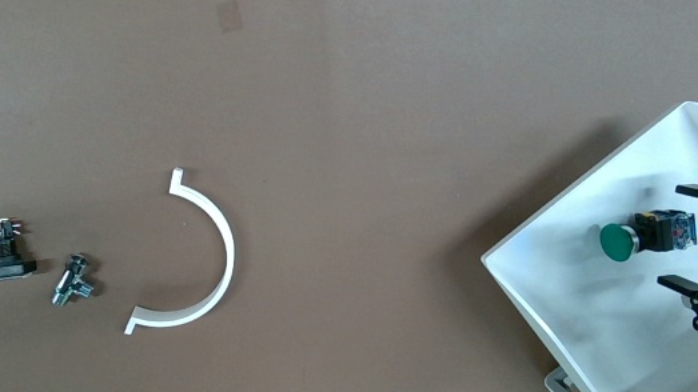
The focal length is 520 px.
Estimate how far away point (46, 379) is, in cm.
60.8
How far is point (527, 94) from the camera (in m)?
0.565
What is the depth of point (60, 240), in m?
0.574
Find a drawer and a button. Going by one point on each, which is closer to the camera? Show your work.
Drawer: pixel (573, 299), depth ~ 56.0 cm
Button: pixel (626, 240), depth ~ 50.7 cm
Compare the depths: 50.7 < 56.0
Closer: button
